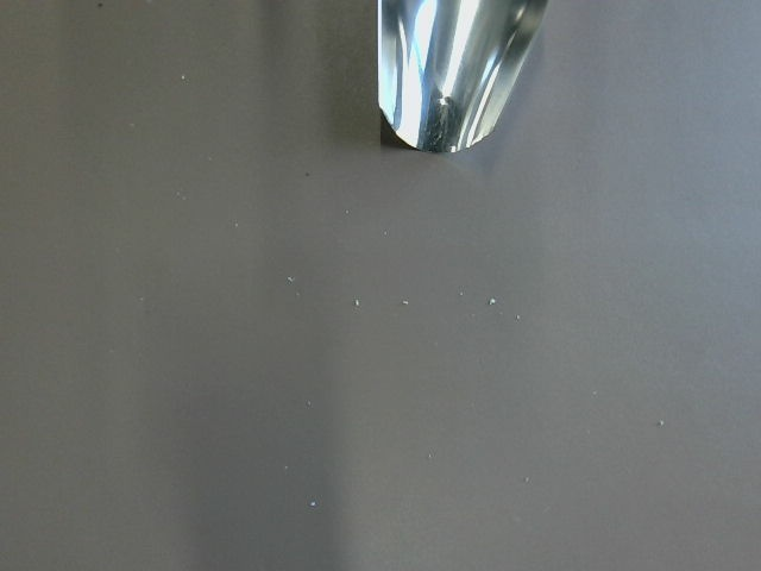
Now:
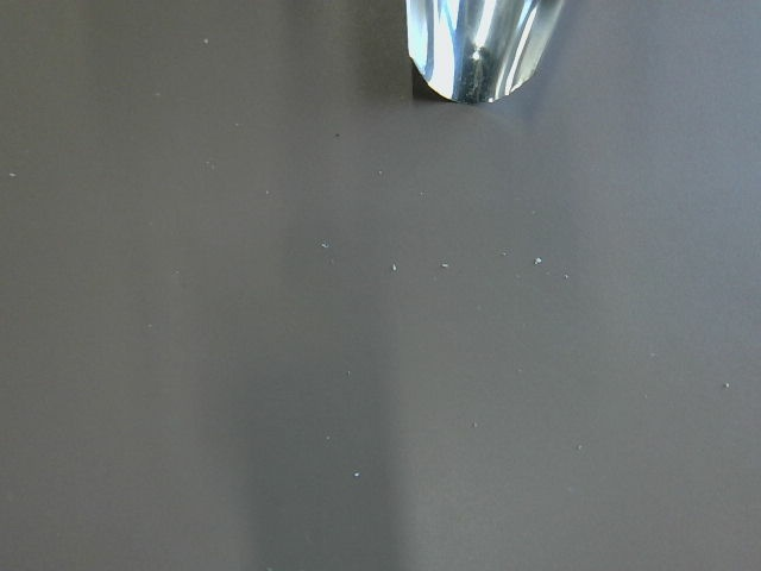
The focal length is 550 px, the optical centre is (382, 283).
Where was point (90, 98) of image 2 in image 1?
[64, 124]
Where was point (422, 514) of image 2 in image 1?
[376, 543]
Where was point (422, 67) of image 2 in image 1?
[390, 115]
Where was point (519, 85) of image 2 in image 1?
[479, 138]
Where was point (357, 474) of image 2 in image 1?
[313, 503]
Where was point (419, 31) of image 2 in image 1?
[388, 79]
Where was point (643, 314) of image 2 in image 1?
[587, 355]
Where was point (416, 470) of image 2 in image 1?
[371, 500]
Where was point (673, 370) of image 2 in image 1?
[613, 408]
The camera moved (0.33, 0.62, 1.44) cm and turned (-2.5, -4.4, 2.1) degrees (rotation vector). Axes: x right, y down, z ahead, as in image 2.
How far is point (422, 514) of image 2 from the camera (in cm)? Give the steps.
Match in image 1: (376, 543)
Lens distortion: small
Without the rotation = (376, 543) rotated by (2.5, 4.4, -2.1) degrees = (427, 514)
Parallax in x = 427 − 422 = 5 px, too small to triangulate
Depth by eye ≈ 31.4 cm
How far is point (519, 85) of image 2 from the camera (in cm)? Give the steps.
Match in image 1: (479, 138)
Lens distortion: small
Without the rotation = (479, 138) rotated by (2.5, 4.4, -2.1) degrees = (519, 105)
Parallax in y = 105 − 85 = 20 px
Pixels from centre = 105 − 283 = -178 px
Depth = (focal length × move down − pixels from centre × move ahead) ÷ parallax = (550 × 0.62 − (-178) × 1.44) ÷ 20 = (341 − (-256.32)) ÷ 20 = 597.32 ÷ 20 = 29.9 cm
